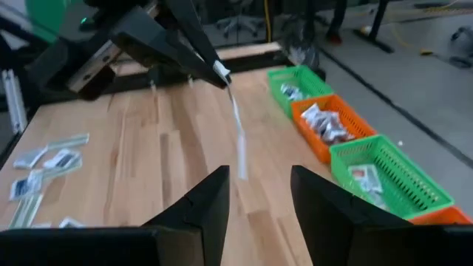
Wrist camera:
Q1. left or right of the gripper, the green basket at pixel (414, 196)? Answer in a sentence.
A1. To bring the tool in line with the green basket at pixel (414, 196), nudge it right.

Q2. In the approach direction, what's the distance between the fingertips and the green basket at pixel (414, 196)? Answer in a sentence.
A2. Depth-wise, along the approach, the green basket at pixel (414, 196) lies in front of the fingers by 9.0 inches.

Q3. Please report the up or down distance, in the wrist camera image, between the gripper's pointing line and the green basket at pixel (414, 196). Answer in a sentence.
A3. The up/down offset of the green basket at pixel (414, 196) from the tool axis, in the gripper frame, is 6.9 inches down.

